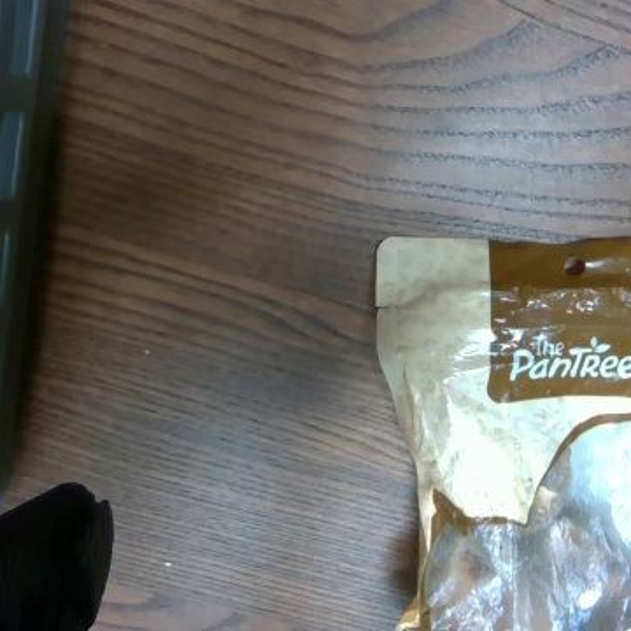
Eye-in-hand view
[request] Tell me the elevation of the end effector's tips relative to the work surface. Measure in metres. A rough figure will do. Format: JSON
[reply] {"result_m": 0.14}
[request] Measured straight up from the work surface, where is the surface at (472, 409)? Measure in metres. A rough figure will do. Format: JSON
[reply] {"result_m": 0.03}
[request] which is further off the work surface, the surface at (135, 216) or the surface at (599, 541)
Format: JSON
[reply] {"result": "surface at (599, 541)"}
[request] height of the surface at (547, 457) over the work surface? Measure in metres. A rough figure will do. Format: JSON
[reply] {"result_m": 0.02}
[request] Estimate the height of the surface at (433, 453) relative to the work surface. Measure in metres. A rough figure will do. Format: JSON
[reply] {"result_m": 0.02}
